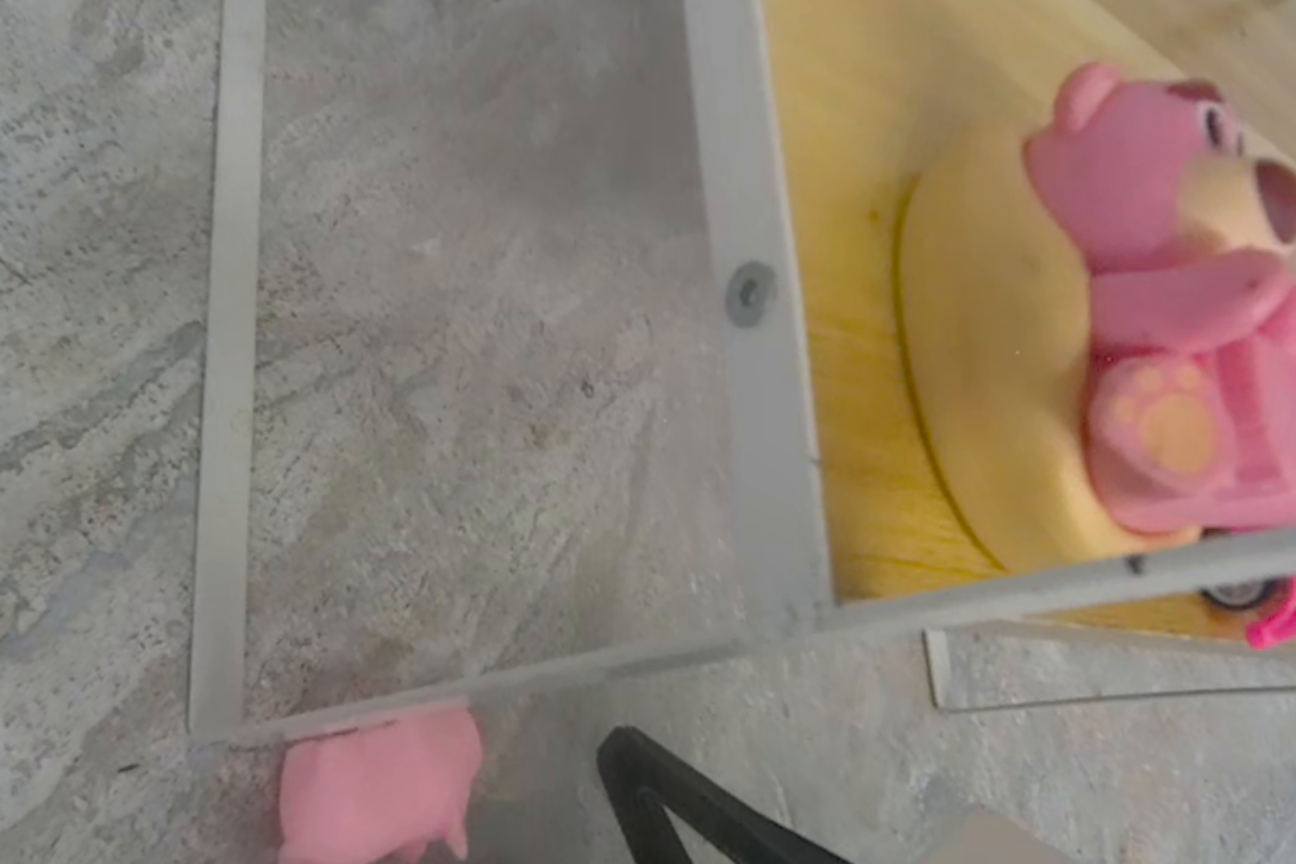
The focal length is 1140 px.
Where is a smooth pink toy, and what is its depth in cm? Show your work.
Pixel: (375, 788)
Opposite edges: (280, 801), (474, 779)
Size in the image = √((474 − 280)² + (801 − 779)²) = 195 px
Physical size ≈ 4.5 cm
Distance from the camera = focal length × physical size ÷ size in the image = 1140 × 4.5 ÷ 195 = 26.3 cm
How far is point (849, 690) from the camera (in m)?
0.383
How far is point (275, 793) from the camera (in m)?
0.249
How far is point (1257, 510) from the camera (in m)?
0.135
